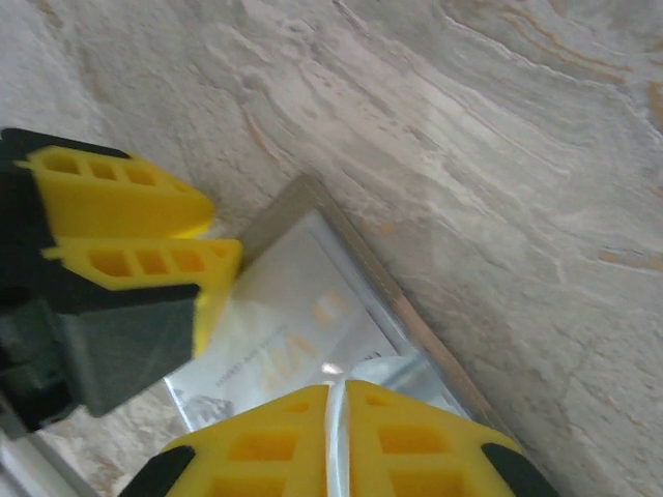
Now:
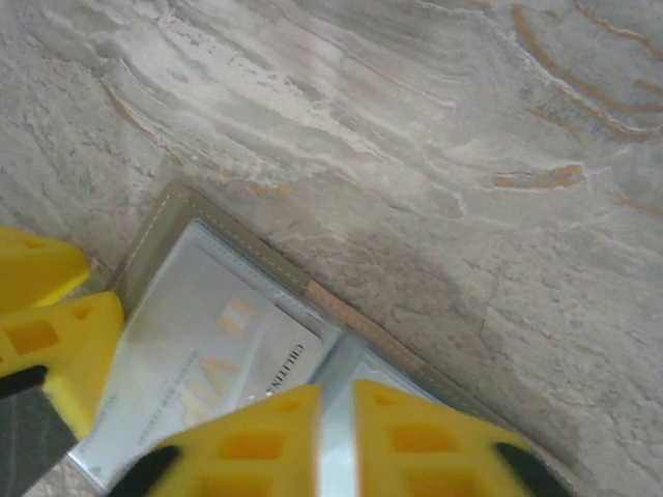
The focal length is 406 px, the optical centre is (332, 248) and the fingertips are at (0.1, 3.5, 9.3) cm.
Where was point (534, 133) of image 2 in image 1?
[651, 212]
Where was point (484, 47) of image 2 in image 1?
[610, 120]
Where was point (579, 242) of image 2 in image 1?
out of view
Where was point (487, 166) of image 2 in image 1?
[594, 238]
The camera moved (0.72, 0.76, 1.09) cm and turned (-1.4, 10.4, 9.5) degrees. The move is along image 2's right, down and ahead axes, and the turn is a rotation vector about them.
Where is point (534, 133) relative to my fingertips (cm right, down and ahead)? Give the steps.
Match in image 1: (651, 212)
Lens distortion: small
With the camera's turn undone = (651, 212) rotated by (1.4, -10.4, -9.5) degrees = (537, 166)
Shift in y = 166 - 133 = 33 px
Pixels from centre = 166 - 248 = -82 px
Depth = (focal length * move down - pixels from centre * move ahead) / shift = (406 * 0.76 - (-82) * 1.09) / 33 = (308.56 - (-89.38)) / 33 = 397.94 / 33 = 12.1 cm
Right of the camera = (x - centre x) * depth / focal length = (534 - 332) * 12.1 / 406 = 6.0 cm
Down from the camera = (y - centre y) * depth / focal length = (133 - 248) * 12.1 / 406 = -3.4 cm
From the fingertips = (right, down, depth) - fingertips = (6.0, -3.4, 12.1) - (0.1, 3.5, 9.3) = (5.9, -6.9, 2.8) cm
Would the fingertips close on that exact spot? no
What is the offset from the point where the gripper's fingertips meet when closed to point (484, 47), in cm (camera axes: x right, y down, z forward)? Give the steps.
Match in image 1: (610, 120)
Lens distortion: small
With the camera's turn undone = (610, 120) rotated by (1.4, -10.4, -9.5) degrees = (492, 87)
Shift in y = 87 - 47 = 40 px
Pixels from centre = 87 - 248 = -161 px
Depth = (focal length * move down - pixels from centre * move ahead) / shift = (406 * 0.76 - (-161) * 1.09) / 40 = (308.56 - (-175.49)) / 40 = 484.05 / 40 = 12.1 cm
Right of the camera = (x - centre x) * depth / focal length = (484 - 332) * 12.1 / 406 = 4.5 cm
Down from the camera = (y - centre y) * depth / focal length = (47 - 248) * 12.1 / 406 = -6.0 cm
From the fingertips = (right, down, depth) - fingertips = (4.5, -6.0, 12.1) - (0.1, 3.5, 9.3) = (4.4, -9.5, 2.8) cm
Would the fingertips close on that exact spot? no
